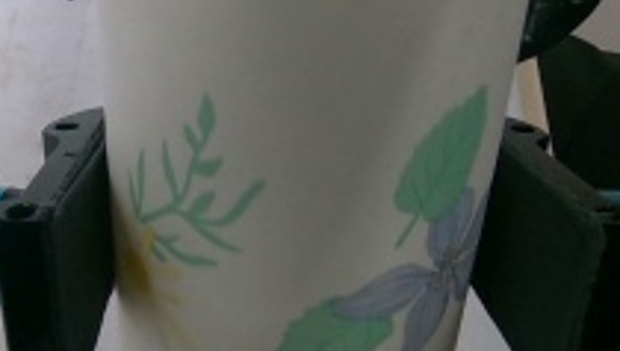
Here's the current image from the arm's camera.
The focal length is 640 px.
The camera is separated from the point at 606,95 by 344 mm.
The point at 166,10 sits 59 mm from the camera.
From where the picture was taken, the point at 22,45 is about 193 mm away.
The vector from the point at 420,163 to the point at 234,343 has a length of 29 mm.
